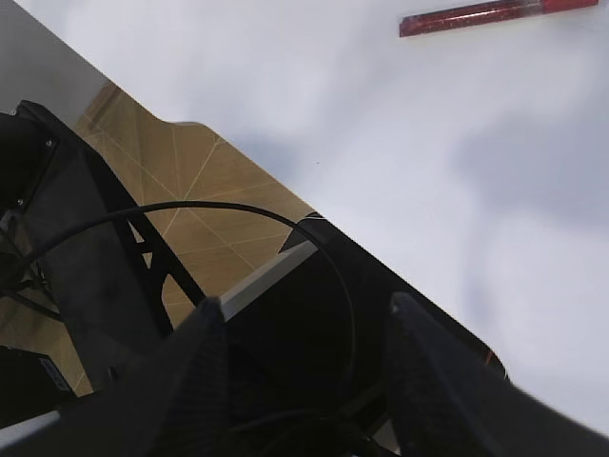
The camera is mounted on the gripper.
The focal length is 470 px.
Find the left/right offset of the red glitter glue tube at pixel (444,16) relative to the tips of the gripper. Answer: Around 4.3in to the right.
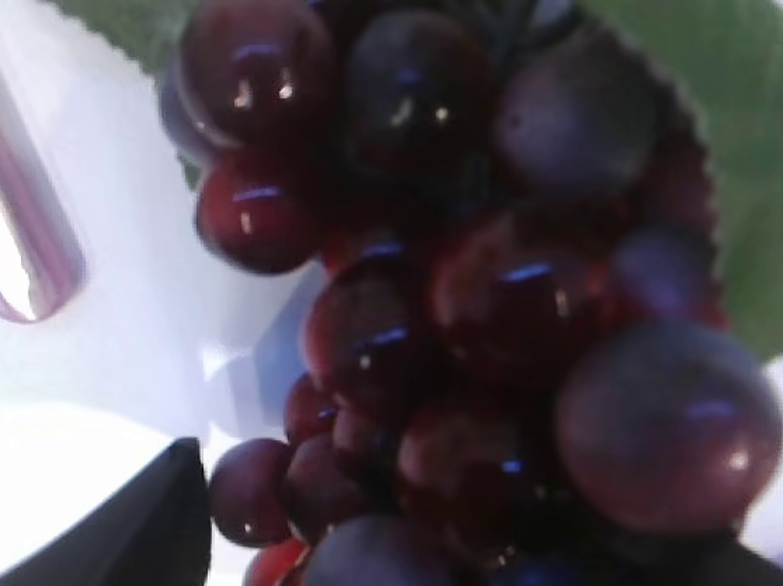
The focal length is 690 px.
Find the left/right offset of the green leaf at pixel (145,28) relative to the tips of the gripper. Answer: Around 1.3in to the left.
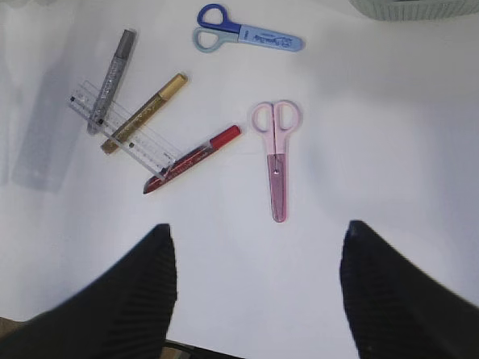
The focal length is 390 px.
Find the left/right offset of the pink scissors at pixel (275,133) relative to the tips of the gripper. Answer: Around 1.0in to the right.
